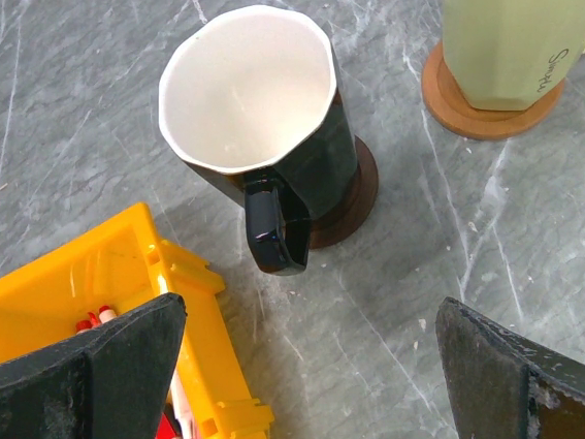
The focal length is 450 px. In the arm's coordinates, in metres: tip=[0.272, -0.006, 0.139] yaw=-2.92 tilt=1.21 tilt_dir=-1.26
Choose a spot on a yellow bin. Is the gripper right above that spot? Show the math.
Yellow bin: pixel (119, 267)
Where the gripper would land: (365, 343)
Offset right in the image ≈ -0.141 m
Offset up in the image ≈ 0.041 m
Image right, in the arm's axes = (cos(yaw), sin(yaw)) = (cos(-2.92), sin(-2.92)) = (-0.976, -0.220)
Image up, in the arm's axes = (-sin(yaw), cos(yaw)) = (0.220, -0.976)
Move = offset right × image right + offset up × image up = -0.141 × (-0.976, -0.220) + 0.041 × (0.220, -0.976) = (0.147, -0.009) m
Target = tip + move = (0.272, -0.006) + (0.147, -0.009) = (0.419, -0.015) m
Distance to move = √(0.147² + (-0.009)²) = 0.147 m
Lined up (within 0.02 m)? 0.147 ≥ 0.02, so no
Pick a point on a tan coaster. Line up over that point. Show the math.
Tan coaster: pixel (486, 125)
Where the gripper would land: (365, 343)
Offset right in the image ≈ 0.082 m
Offset up in the image ≈ 0.134 m
Image right, in the arm's axes = (cos(yaw), sin(yaw)) = (cos(-2.92), sin(-2.92)) = (-0.976, -0.220)
Image up, in the arm's axes = (-sin(yaw), cos(yaw)) = (0.220, -0.976)
Move = offset right × image right + offset up × image up = 0.082 × (-0.976, -0.220) + 0.134 × (0.220, -0.976) = (-0.051, -0.149) m
Target = tip + move = (0.272, -0.006) + (-0.051, -0.149) = (0.221, -0.155) m
Distance to move = √((-0.051)² + (-0.149)²) = 0.157 m
Lined up before moving (within 0.02 m)? 0.157 ≥ 0.02, so no
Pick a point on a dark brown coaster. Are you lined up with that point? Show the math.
Dark brown coaster: pixel (344, 220)
Where the gripper would land: (365, 343)
Offset right in the image ≈ -0.011 m
Offset up in the image ≈ 0.075 m
Image right, in the arm's axes = (cos(yaw), sin(yaw)) = (cos(-2.92), sin(-2.92)) = (-0.976, -0.220)
Image up, in the arm's axes = (-sin(yaw), cos(yaw)) = (0.220, -0.976)
Move = offset right × image right + offset up × image up = -0.011 × (-0.976, -0.220) + 0.075 × (0.220, -0.976) = (0.027, -0.071) m
Target = tip + move = (0.272, -0.006) + (0.027, -0.071) = (0.299, -0.077) m
Distance to move = √(0.027² + (-0.071)²) = 0.076 m
Lined up (within 0.02 m)? 0.076 ≥ 0.02, so no
